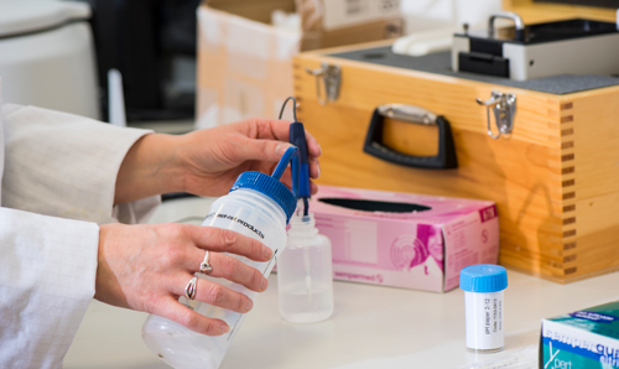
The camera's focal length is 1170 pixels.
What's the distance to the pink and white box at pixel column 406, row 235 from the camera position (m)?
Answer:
1.24 metres
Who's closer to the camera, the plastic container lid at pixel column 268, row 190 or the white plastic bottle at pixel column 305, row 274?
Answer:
the plastic container lid
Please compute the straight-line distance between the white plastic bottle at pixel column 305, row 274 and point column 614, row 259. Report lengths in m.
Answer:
0.34 metres
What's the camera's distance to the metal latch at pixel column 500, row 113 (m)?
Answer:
1.27 metres
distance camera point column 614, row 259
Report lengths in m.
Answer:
1.27 metres
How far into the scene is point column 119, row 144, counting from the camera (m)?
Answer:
1.30 metres
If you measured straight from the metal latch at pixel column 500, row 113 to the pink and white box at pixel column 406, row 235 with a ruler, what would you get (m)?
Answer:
0.17 metres
